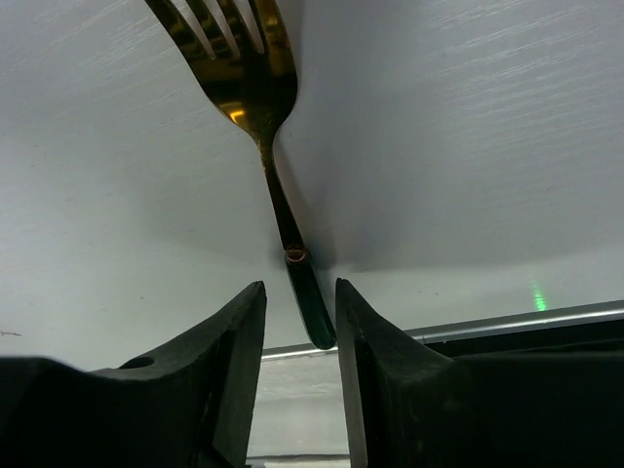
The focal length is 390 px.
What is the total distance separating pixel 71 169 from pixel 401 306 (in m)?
0.149

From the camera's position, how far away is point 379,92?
9.6 centimetres

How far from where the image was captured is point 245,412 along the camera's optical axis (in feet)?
0.317

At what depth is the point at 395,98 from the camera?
0.319 ft

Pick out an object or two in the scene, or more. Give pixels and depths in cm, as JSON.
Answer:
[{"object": "dark handle", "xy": [310, 303], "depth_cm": 16.4}]

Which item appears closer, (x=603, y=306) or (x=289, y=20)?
(x=289, y=20)

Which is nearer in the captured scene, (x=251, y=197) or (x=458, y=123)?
(x=458, y=123)

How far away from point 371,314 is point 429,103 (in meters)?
0.057

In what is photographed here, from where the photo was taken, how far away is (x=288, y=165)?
11.7 cm

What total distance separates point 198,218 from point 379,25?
0.089 metres

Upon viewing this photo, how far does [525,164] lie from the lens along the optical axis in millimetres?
113

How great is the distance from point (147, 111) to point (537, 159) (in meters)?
0.111

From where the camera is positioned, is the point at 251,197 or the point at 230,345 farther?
the point at 251,197

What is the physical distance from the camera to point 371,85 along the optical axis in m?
0.094

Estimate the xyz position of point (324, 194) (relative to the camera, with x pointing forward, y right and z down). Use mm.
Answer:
(127, 3, -14)

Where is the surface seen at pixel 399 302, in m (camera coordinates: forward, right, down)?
(0.187, 0.041, 0.032)

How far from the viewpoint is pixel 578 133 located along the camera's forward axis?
0.104 metres

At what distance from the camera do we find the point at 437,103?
0.098 m
